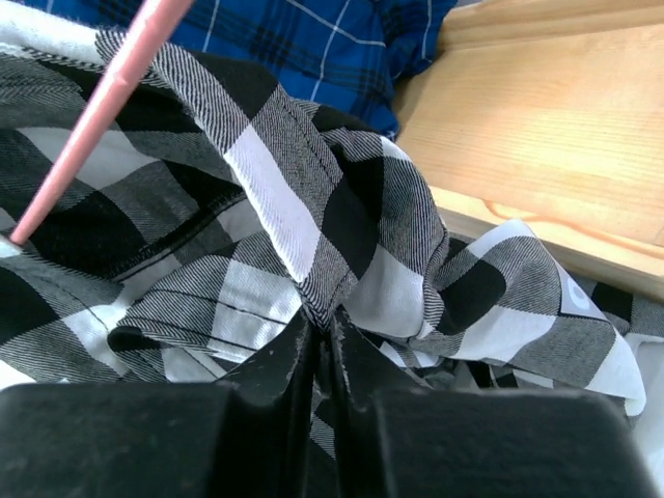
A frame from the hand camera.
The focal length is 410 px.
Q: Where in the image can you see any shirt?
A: column 311, row 239
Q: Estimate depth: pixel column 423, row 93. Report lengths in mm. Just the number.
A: 508
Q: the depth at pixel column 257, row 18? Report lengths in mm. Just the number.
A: 408
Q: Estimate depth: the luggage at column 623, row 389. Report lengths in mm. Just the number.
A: not in frame
